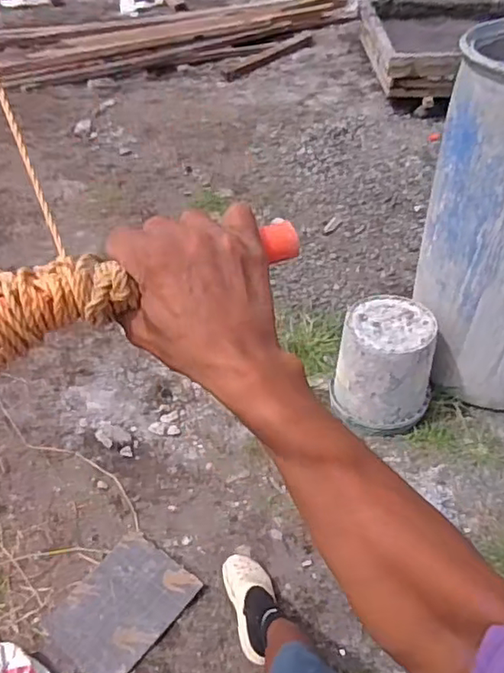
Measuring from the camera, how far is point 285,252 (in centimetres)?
41.7

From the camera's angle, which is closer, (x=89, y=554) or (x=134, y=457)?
(x=89, y=554)

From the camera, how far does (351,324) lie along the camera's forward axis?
1.657 metres

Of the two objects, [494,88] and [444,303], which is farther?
[444,303]

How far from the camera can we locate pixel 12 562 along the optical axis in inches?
58.11

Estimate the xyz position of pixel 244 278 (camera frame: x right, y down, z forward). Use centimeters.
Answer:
(-0.4, -3.3, 37.5)

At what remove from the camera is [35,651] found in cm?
132.7

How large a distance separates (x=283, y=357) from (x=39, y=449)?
4.912ft

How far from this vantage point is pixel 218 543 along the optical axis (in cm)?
148.0

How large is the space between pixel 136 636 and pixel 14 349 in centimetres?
117.3

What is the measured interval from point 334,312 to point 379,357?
2.007 ft

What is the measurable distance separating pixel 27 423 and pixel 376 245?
153.1 centimetres

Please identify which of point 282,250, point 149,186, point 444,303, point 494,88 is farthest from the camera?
point 149,186

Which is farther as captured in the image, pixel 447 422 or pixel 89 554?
pixel 447 422

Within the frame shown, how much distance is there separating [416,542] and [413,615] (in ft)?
0.141

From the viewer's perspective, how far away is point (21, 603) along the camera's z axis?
1406mm

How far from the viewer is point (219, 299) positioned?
0.364m

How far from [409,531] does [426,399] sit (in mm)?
1475

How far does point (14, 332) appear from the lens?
14.31 inches

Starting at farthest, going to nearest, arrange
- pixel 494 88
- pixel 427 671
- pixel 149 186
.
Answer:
pixel 149 186 → pixel 494 88 → pixel 427 671

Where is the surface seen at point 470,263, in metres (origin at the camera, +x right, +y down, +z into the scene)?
(0.567, -0.177, 1.551)

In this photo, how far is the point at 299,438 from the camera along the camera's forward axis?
0.344 meters

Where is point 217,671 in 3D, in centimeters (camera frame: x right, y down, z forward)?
(-7.6, 75.2, 125.5)
